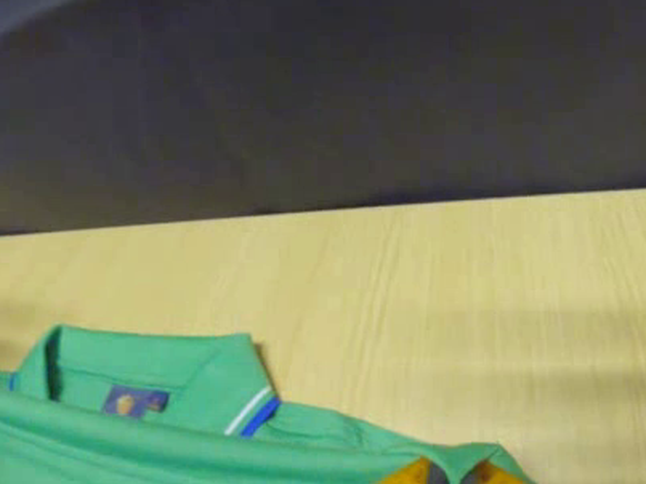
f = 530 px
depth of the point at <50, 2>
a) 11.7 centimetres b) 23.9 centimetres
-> b) 23.9 centimetres
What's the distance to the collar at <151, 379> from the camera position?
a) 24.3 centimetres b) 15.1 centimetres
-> a) 24.3 centimetres
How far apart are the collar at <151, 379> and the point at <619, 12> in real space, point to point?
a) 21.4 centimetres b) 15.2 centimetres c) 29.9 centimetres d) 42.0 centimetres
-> c) 29.9 centimetres
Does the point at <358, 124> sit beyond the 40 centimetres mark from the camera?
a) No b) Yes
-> a) No
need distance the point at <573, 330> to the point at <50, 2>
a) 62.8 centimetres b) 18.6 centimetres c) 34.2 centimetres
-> c) 34.2 centimetres
